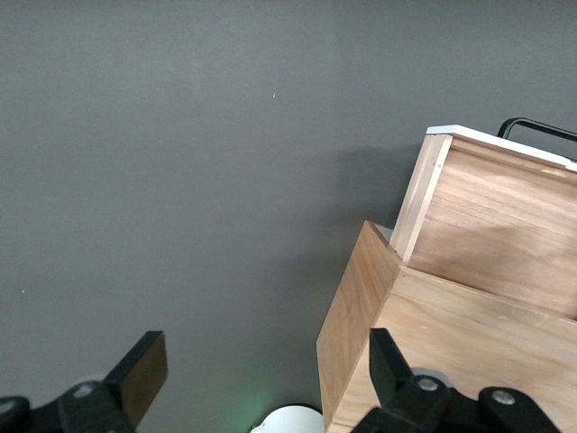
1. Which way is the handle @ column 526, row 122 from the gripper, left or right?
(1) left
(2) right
(2)
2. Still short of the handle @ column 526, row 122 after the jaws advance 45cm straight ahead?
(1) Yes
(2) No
(2)
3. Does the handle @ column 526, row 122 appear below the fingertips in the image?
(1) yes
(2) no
(2)
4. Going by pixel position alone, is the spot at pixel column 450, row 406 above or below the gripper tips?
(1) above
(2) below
(2)
